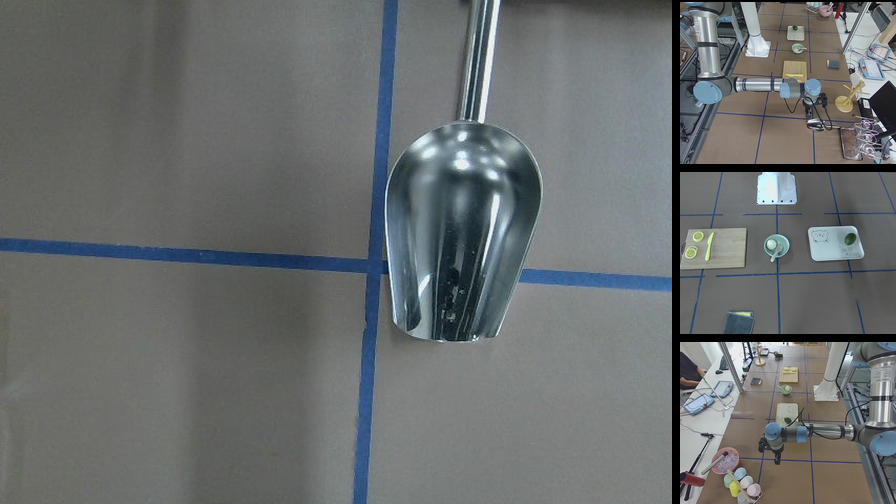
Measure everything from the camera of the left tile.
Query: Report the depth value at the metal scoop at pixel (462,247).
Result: Approx. 31.8cm.
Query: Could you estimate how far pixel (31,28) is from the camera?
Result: Approx. 36.5cm.
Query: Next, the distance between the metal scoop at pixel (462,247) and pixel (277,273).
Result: Approx. 13.1cm.
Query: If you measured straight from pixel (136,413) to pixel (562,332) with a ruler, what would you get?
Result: Approx. 31.1cm.
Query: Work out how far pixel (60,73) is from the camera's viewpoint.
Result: Approx. 36.2cm.
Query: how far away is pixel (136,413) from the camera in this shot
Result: Approx. 35.4cm.
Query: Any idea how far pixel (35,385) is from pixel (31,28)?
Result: Approx. 26.8cm.
